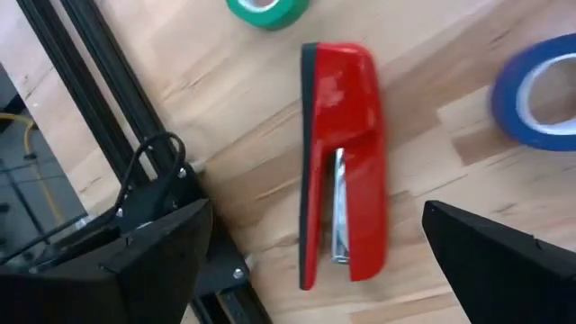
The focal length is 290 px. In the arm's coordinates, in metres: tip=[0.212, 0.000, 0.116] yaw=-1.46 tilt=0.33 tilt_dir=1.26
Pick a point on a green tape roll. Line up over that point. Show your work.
Green tape roll: at (271, 16)
Going straight down, the gripper lands at: (346, 165)
Gap right in the picture ≈ -0.056 m
Gap up in the picture ≈ 0.100 m
Picture right, in the arm's axes = (cos(yaw), sin(yaw)) = (cos(-1.46), sin(-1.46)) = (0.111, -0.994)
Picture up, in the arm's axes = (-sin(yaw), cos(yaw)) = (0.994, 0.111)
Move = gap right × picture right + gap up × picture up = -0.056 × (0.111, -0.994) + 0.100 × (0.994, 0.111) = (0.093, 0.067) m
Goal = tip + move = (0.212, 0.000) + (0.093, 0.067) = (0.305, 0.067) m
Distance to move = √(0.093² + 0.067²) = 0.115 m
Lined up to begin with (within 0.02 m)? 0.115 ≥ 0.02, so no
